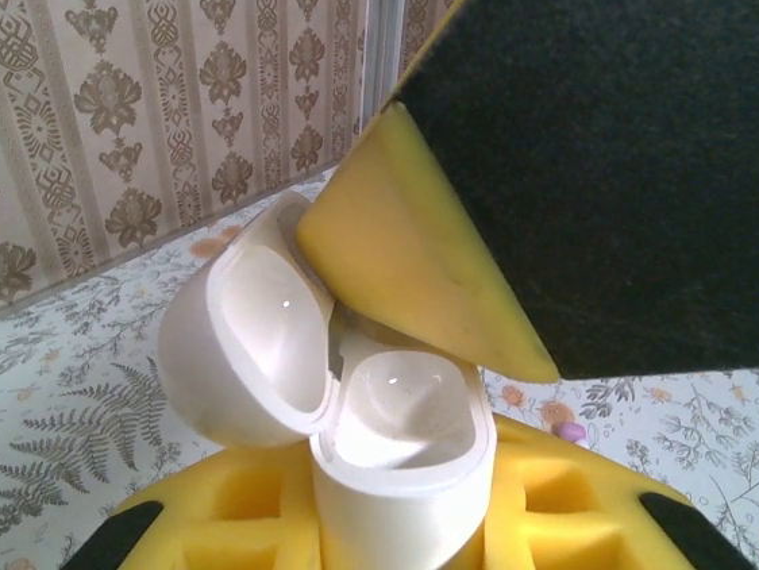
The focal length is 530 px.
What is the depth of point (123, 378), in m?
0.429
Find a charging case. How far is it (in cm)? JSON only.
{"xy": [257, 370], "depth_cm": 5.0}
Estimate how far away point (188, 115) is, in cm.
60.2
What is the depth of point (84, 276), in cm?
54.9
